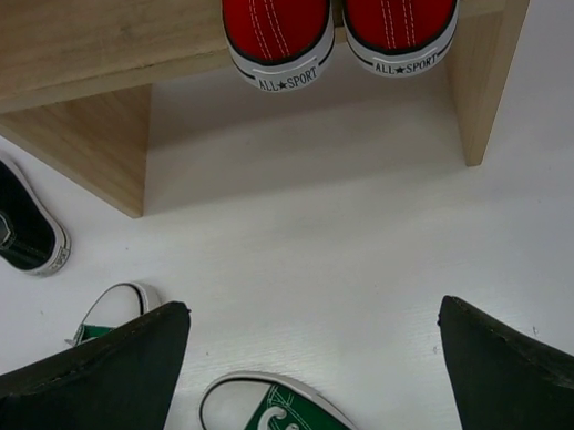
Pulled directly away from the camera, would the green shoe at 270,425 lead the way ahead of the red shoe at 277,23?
yes
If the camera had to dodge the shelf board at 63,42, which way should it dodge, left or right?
right
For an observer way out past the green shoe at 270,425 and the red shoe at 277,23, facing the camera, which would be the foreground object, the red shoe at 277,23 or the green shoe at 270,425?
the green shoe
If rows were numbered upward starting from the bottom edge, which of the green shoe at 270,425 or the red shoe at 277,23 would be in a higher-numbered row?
the red shoe
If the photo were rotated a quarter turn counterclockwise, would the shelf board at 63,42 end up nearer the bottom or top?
bottom
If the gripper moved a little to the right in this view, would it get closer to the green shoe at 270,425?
no
